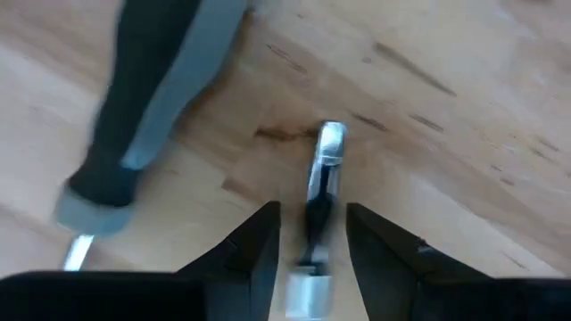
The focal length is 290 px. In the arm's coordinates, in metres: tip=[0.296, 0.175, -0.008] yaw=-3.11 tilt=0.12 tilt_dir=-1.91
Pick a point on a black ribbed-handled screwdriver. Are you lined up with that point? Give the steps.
Black ribbed-handled screwdriver: pixel (175, 34)
Going straight down, the gripper lands at: (314, 209)
Error right in the picture ≈ -0.036 m
Error up in the picture ≈ 0.056 m
Picture right, in the arm's axes = (cos(yaw), sin(yaw)) = (cos(-3.11), sin(-3.11)) = (-1.000, -0.032)
Picture up, in the arm's axes = (-sin(yaw), cos(yaw)) = (0.032, -1.000)
Move = error right × picture right + error up × picture up = -0.036 × (-1.000, -0.032) + 0.056 × (0.032, -1.000) = (0.038, -0.055) m
Goal = tip + move = (0.296, 0.175) + (0.038, -0.055) = (0.334, 0.120) m
Length of the move = √(0.038² + (-0.055)²) = 0.067 m
Lined up (within 0.02 m)? 0.067 ≥ 0.02, so no
